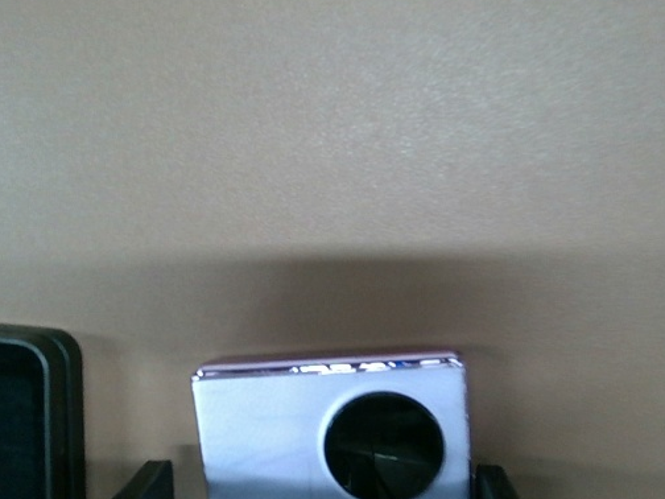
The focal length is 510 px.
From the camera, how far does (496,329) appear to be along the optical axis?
0.462ft

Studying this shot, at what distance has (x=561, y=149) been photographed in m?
0.134

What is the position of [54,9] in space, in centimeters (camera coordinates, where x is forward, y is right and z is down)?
(15.1, -7.8, -6.7)

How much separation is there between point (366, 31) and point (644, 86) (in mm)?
74

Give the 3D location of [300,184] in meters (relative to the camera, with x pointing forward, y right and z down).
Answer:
(0.145, -0.009, -0.018)

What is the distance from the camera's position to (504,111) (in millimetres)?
136

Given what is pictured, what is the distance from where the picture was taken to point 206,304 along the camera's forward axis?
0.153 metres

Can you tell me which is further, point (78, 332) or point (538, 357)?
point (78, 332)

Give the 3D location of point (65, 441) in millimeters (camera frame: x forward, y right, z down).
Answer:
(154, -81, 58)

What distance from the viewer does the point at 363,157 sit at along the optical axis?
14.2 centimetres

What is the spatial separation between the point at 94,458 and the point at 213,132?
0.110m

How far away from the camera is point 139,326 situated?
156mm

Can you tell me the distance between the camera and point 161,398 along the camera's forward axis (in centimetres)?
15.7

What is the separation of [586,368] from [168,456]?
12.9 cm

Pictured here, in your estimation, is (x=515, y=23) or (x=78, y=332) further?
(x=78, y=332)

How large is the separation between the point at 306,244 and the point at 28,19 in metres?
0.102

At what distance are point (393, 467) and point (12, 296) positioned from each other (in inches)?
4.98

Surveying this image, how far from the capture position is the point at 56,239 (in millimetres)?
158

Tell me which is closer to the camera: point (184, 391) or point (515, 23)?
point (515, 23)

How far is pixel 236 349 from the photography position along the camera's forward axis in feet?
0.501
